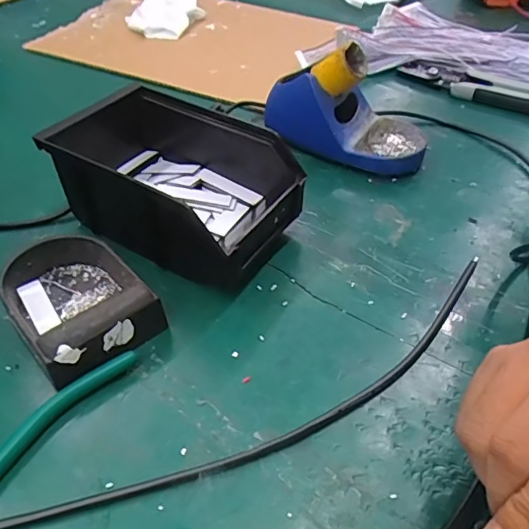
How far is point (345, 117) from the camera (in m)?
0.410
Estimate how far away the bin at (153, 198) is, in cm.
37.8
